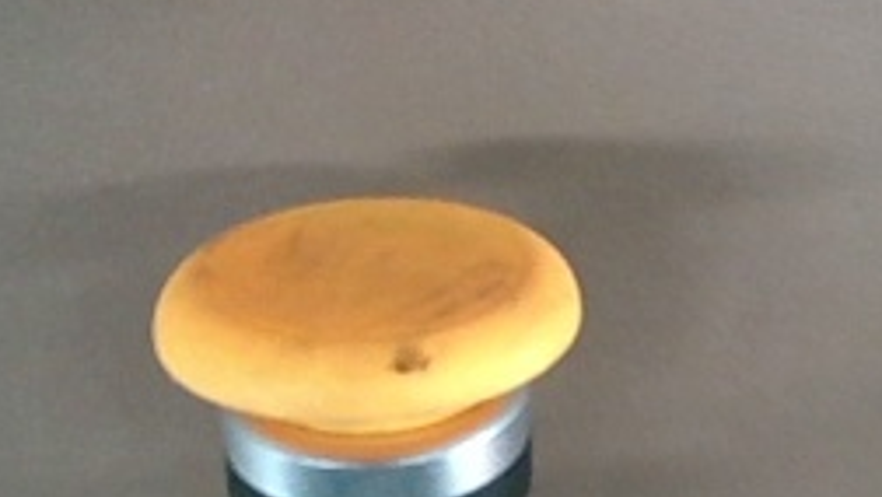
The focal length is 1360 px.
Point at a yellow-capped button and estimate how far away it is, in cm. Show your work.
Pixel: (372, 316)
Edge pixels: (154, 331), (580, 302)
Size in the image = √((580 − 154)² + (331 − 302)²) = 427 px
Real size ≈ 3.9 cm
Distance from the camera = focal length × real size ÷ size in the image = 1360 × 3.9 ÷ 427 = 12.4 cm
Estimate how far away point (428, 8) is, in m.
0.152
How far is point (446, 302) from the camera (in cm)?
12.5
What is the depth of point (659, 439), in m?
0.176
